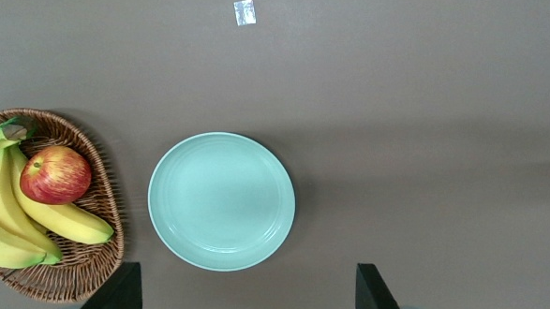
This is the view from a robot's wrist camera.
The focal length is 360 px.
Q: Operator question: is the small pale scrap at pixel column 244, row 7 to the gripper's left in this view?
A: Yes.
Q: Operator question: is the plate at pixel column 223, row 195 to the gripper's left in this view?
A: Yes.
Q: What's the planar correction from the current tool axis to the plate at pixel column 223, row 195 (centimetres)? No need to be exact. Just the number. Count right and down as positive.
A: [-6, 5]
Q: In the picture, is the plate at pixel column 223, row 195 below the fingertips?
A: No.
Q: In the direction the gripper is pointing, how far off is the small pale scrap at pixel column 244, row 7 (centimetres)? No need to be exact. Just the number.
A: 32
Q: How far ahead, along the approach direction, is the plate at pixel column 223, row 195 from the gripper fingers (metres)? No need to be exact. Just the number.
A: 0.34
